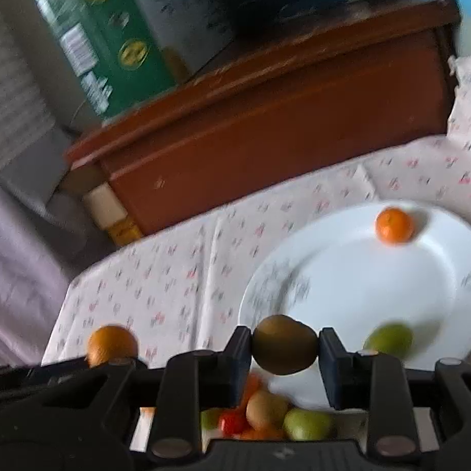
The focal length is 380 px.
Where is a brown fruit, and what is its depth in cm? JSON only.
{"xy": [110, 342], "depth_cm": 17.6}
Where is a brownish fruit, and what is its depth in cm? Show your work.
Position in the image: (283, 344)
Opposite edges: (271, 373), (296, 321)
Size in the image = sqrt((296 - 271)^2 + (373 - 321)^2) = 58 px
Actual size ≈ 2.2 cm
Depth = focal length * actual size / size in the image = 380 * 2.2 / 58 = 14.4 cm
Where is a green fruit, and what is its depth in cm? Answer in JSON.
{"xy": [303, 425], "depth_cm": 21.2}
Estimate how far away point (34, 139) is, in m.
0.59
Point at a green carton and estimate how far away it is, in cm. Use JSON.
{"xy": [135, 17], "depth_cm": 32.2}
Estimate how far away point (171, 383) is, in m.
0.08
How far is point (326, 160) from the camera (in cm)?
45.2
